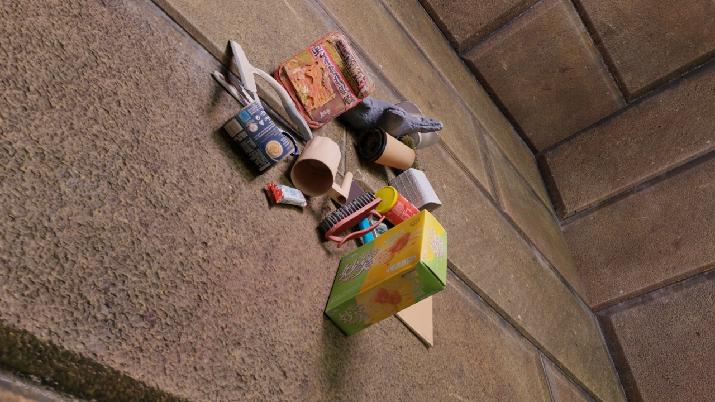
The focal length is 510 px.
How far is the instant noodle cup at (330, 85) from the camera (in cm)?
116.1
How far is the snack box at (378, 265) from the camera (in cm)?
89.9
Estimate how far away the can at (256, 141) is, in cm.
89.8
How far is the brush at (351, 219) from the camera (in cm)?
101.0
